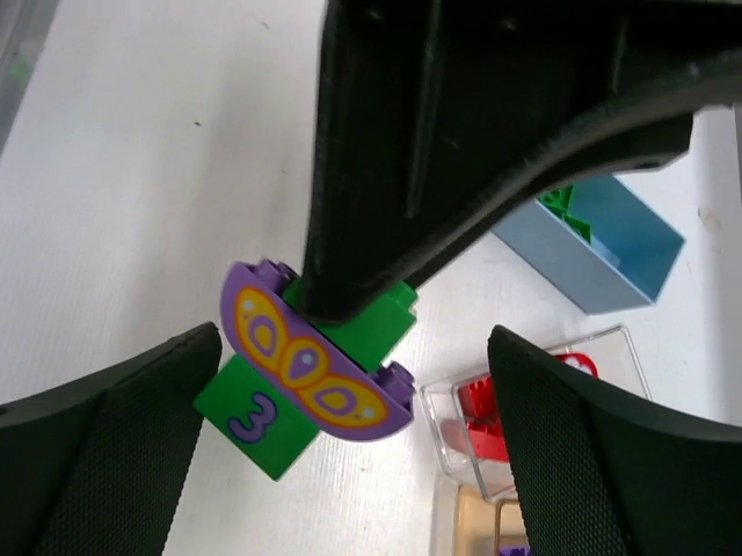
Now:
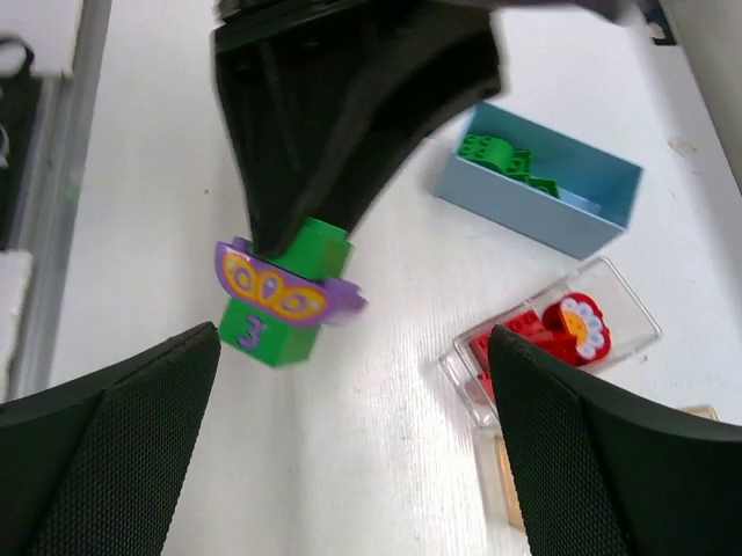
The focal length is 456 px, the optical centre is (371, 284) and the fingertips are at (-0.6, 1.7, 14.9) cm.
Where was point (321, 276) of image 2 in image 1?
[380, 364]
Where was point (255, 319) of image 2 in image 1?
[267, 401]
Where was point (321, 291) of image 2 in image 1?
[383, 397]
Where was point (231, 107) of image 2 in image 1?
[332, 71]
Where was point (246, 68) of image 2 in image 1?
[376, 18]
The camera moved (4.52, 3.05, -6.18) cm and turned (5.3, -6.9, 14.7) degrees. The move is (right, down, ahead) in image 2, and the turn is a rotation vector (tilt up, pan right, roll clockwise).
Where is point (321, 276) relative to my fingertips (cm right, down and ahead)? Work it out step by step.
In image 1: (380, 364)
Lens distortion: small
With the camera's turn undone = (380, 364) rotated by (-5.3, 6.9, -14.7) degrees = (462, 397)
Shift in x = 462 - 321 = 141 px
Pixels from centre = 462 - 371 = 91 px
Depth = (focal length · move right - pixels from centre · move ahead) / shift = (456 · 4.52 - 91 · (-6.18)) / 141 = (2061.12 - (-562.38)) / 141 = 2623.5 / 141 = 18.6 cm
Right of the camera = (x - centre x) · depth / focal length = (321 - 371) · 18.6 / 456 = -2.0 cm
Down from the camera = (y - centre y) · depth / focal length = (276 - 284) · 18.6 / 456 = -0.3 cm
Offset = (right, down, depth) - fingertips = (-2.0, -0.3, 18.6) - (-0.6, 1.7, 14.9) = (-1.4, -2.0, 3.7) cm
Between the fingers? no
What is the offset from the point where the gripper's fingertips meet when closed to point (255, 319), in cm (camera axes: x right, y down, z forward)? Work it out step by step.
In image 1: (267, 401)
Lens distortion: small
With the camera's turn undone = (267, 401) rotated by (-5.3, 6.9, -14.7) degrees = (359, 461)
Shift in y = 461 - 319 = 142 px
Pixels from centre = 461 - 284 = 177 px
Depth = (focal length · move down - pixels from centre · move ahead) / shift = (456 · 3.05 - 177 · (-6.18)) / 142 = (1390.8 - (-1093.86)) / 142 = 2484.66 / 142 = 17.5 cm
Right of the camera = (x - centre x) · depth / focal length = (255 - 371) · 17.5 / 456 = -4.5 cm
Down from the camera = (y - centre y) · depth / focal length = (319 - 284) · 17.5 / 456 = 1.3 cm
Offset = (right, down, depth) - fingertips = (-4.5, 1.3, 17.5) - (-0.6, 1.7, 14.9) = (-3.9, -0.4, 2.6) cm
Between the fingers? no
